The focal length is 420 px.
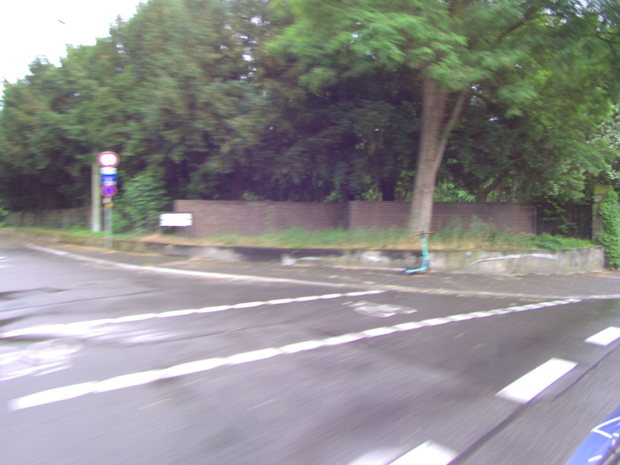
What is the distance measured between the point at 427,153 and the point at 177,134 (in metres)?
8.34

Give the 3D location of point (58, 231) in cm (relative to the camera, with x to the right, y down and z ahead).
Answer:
(-1384, -7, 2187)

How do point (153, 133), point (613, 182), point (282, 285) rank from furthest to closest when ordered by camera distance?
point (613, 182) → point (153, 133) → point (282, 285)

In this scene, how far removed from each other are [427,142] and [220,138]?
6997mm

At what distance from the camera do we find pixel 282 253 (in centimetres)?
1334

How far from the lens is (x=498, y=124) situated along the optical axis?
571 inches

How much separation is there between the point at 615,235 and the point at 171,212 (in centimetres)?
1713

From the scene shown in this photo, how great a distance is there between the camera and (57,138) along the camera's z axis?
2046 centimetres

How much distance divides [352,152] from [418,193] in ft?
20.0

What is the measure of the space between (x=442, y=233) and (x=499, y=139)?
3618 millimetres

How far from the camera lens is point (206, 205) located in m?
16.1

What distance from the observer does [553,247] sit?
1511 centimetres

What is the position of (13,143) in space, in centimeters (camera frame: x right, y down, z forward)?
(-1683, -484, 2226)

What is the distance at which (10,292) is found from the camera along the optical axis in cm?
809

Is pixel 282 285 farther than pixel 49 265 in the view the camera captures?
No

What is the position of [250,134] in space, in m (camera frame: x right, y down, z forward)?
(-1.94, -3.08, 13.48)

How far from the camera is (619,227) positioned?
17.6 meters

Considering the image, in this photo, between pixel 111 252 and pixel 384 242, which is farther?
pixel 111 252

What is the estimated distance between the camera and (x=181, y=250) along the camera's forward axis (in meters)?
14.2

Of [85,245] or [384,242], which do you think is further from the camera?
[85,245]

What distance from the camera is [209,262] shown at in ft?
42.7

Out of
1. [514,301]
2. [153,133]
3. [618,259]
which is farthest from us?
[618,259]

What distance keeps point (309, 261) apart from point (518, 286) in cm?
574
